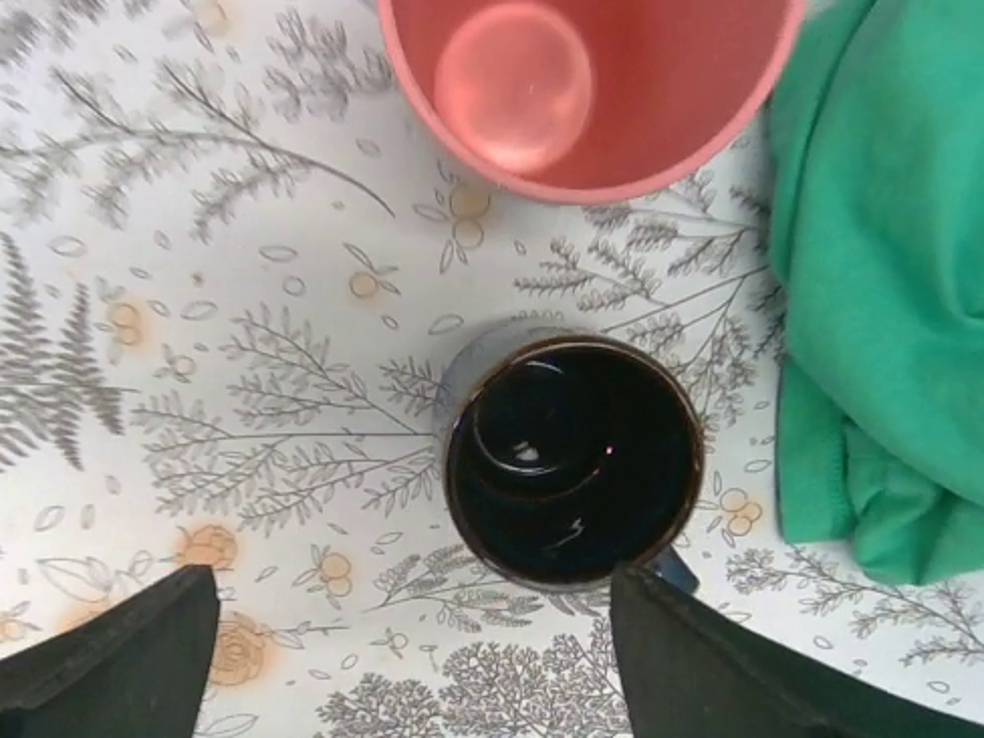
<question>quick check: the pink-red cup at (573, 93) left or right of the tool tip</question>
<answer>Going by the photo, right.</answer>
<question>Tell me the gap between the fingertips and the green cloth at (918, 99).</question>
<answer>I estimate 176mm.</answer>
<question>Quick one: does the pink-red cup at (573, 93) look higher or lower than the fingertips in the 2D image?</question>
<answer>The pink-red cup at (573, 93) is higher in the 2D image.</answer>
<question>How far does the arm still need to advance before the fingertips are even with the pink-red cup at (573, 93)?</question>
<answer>163mm.</answer>
